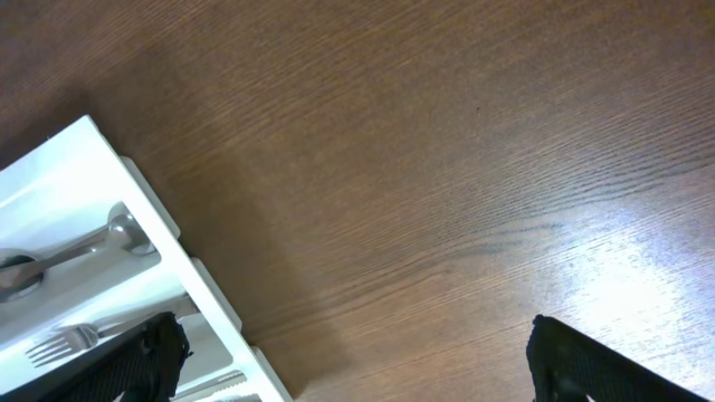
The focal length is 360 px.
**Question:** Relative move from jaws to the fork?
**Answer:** Left by 26 centimetres; down by 19 centimetres; forward by 18 centimetres

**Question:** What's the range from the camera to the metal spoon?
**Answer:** 32 centimetres

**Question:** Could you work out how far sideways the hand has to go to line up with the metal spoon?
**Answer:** Left by 21 centimetres

